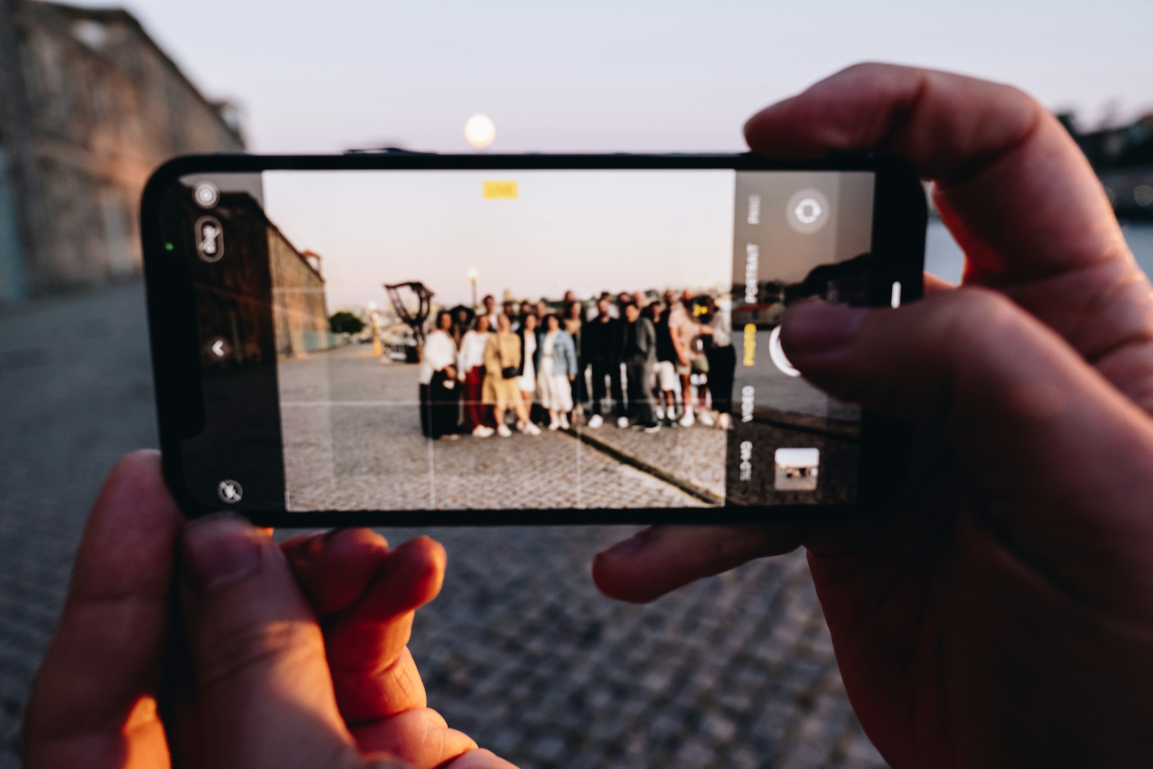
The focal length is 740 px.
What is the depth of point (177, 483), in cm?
13.6
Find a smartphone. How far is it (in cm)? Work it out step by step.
Location: (516, 336)
Edge pixels: (152, 336), (919, 295)
Span in the image = √((919 − 152)² + (336 − 295)²) = 768 px
Real span ≈ 14.6 cm
Distance = focal length × real span / span in the image = 740 × 14.6 / 768 = 14.1 cm
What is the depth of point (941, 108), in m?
0.12
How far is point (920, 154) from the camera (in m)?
0.13
